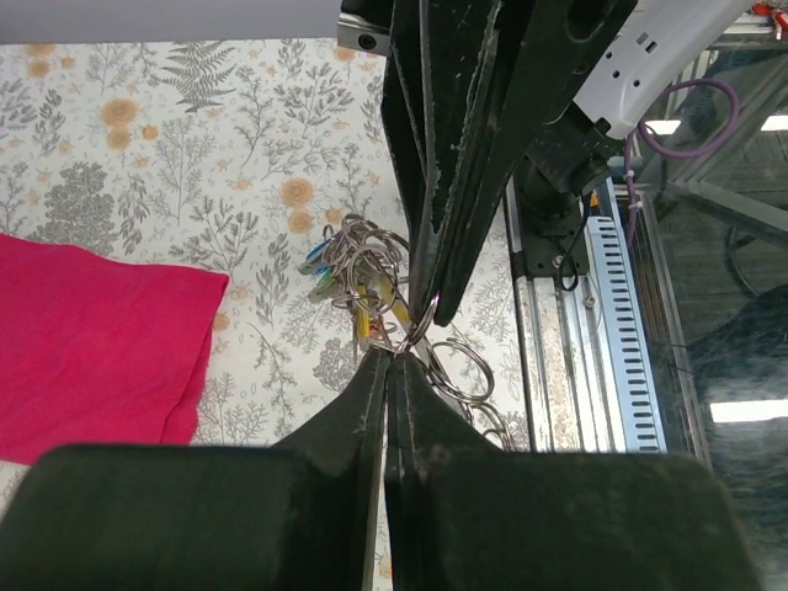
How far is the red cloth located at column 105, row 339 displaced sideways from the gripper fingers?
A: 29.3 centimeters right B: 29.3 centimeters left
B: 29.3 centimeters left
How much further along its pointing direction must the tool tip go to reach the level of the red cloth located at column 105, row 339?
A: 30.9 centimeters B: 20.0 centimeters C: 47.7 centimeters D: 13.0 centimeters
B: 20.0 centimeters
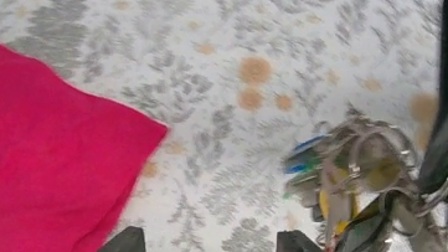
How far is the red cloth located at column 15, row 165 displaced sideways from the gripper fingers?
A: 21.3 centimeters left B: 21.3 centimeters right
A: 21.3 centimeters left
How much further along its pointing direction must the tool tip go to reach the level of the red cloth located at column 15, row 165?
A: 26.0 centimeters B: 15.2 centimeters C: 44.2 centimeters
A: 26.0 centimeters
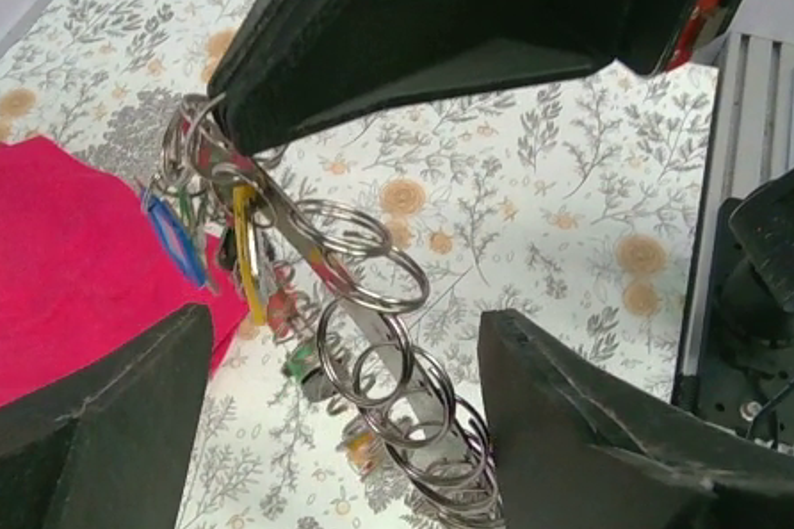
How far is the yellow key tag located at column 241, row 198 displaced sideways from the gripper fingers?
A: 2.0 centimeters left B: 2.0 centimeters right
A: 2.0 centimeters left
How much further along its pointing direction must the tool tip go to reach the level of the yellow key tag located at column 241, row 198?
1.5 centimeters
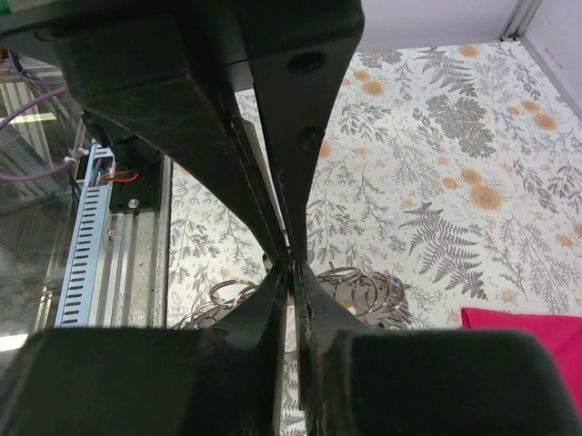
How far is the red cloth located at column 558, row 331 displaced sideways from the gripper fingers?
A: 31.5 centimeters right B: 31.5 centimeters left
A: 31.5 centimeters right
How much further along its pointing direction must the tool tip go to reach the level of the red cloth located at column 558, row 331?
A: 1.9 centimeters B: 4.1 centimeters C: 0.9 centimeters D: 8.8 centimeters
D: 8.8 centimeters
